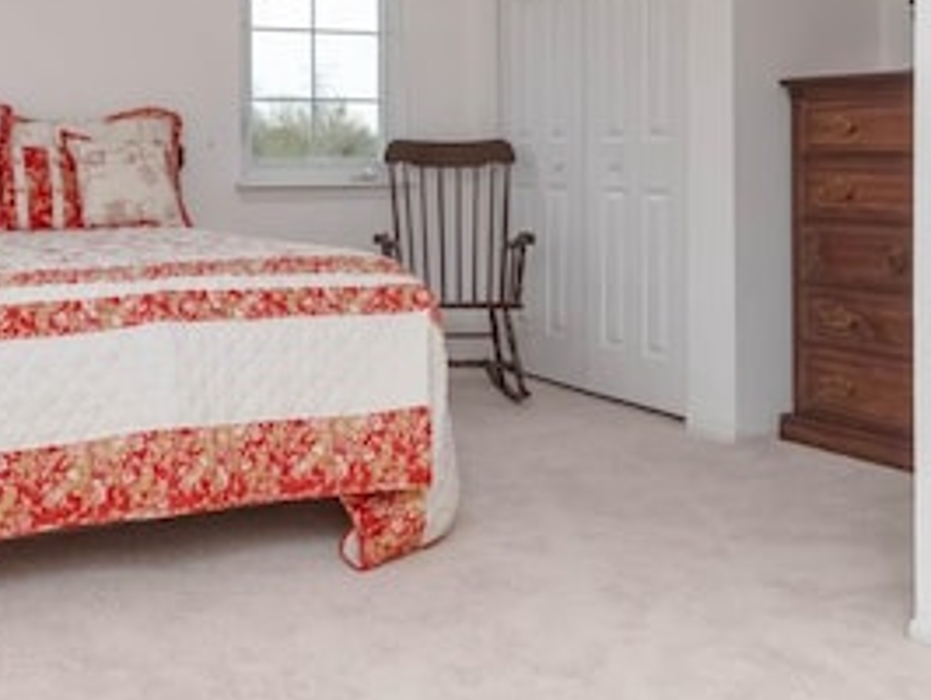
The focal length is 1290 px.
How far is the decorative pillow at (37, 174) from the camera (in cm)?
436.7
